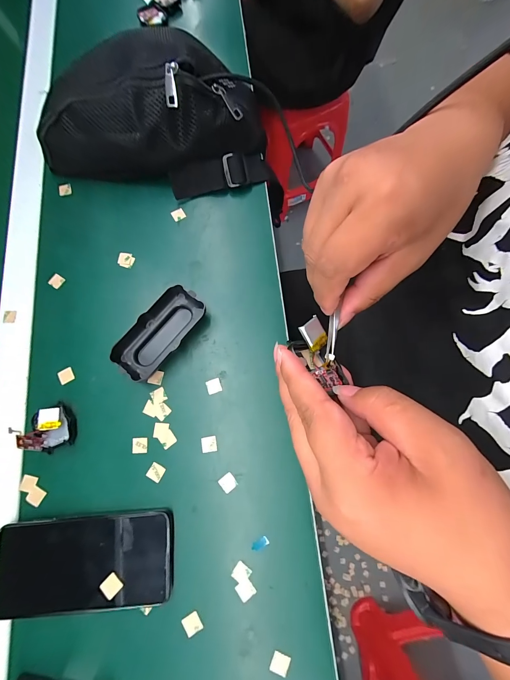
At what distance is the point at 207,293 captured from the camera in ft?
1.10

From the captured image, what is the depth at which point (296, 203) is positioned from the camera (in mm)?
1128

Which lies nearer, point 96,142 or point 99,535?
point 99,535

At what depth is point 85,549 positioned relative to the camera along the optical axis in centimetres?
26.2

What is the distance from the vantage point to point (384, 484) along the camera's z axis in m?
0.12

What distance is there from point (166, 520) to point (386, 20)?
107.2 cm

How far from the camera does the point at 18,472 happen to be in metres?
0.29

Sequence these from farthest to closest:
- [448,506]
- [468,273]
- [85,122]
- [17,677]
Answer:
[85,122] → [17,677] → [468,273] → [448,506]

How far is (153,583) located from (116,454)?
12.3cm

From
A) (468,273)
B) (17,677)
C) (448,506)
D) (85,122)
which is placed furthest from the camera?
(85,122)

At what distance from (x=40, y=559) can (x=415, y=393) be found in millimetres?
375

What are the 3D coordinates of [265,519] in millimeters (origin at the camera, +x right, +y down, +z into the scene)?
(10, 181, 278)

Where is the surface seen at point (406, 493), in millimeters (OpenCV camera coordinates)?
(65, 66, 118)

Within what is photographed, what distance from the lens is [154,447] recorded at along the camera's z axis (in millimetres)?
294

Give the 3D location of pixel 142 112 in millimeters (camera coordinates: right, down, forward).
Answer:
(-126, -253, 306)

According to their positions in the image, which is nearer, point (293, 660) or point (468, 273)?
point (468, 273)

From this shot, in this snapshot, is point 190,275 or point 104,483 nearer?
point 104,483

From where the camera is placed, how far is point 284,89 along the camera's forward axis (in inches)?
27.56

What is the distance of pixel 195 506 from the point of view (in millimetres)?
280

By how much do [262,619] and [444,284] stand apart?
0.35m

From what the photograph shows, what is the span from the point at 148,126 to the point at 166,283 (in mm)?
176

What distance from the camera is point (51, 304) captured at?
330mm

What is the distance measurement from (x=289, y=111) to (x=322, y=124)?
16.9 centimetres
